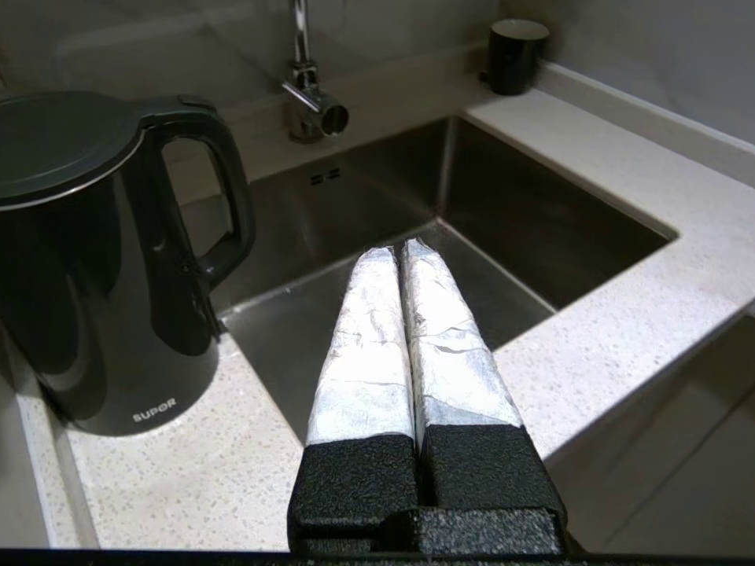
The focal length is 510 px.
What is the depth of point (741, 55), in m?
0.625
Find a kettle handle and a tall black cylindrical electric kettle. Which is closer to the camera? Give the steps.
Kettle handle: pixel (178, 116), depth ≈ 32.3 cm
Tall black cylindrical electric kettle: pixel (31, 179), depth ≈ 26.5 cm
Comparison: 26.5 < 32.3
Closer: tall black cylindrical electric kettle
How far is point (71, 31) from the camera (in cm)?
55.3
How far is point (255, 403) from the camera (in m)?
0.431
